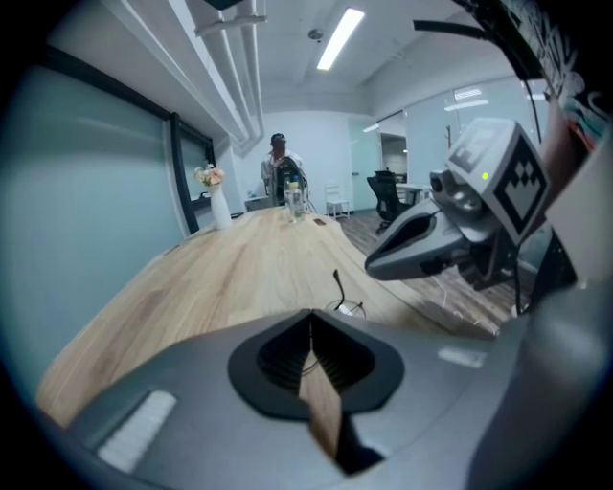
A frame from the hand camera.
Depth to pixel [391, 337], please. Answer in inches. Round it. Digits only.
2
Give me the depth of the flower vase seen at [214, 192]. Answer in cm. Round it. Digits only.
65
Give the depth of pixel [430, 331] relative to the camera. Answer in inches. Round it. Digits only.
5
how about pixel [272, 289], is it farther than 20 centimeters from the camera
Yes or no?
yes
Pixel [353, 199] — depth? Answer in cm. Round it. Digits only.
347
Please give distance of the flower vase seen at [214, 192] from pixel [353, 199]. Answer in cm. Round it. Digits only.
334
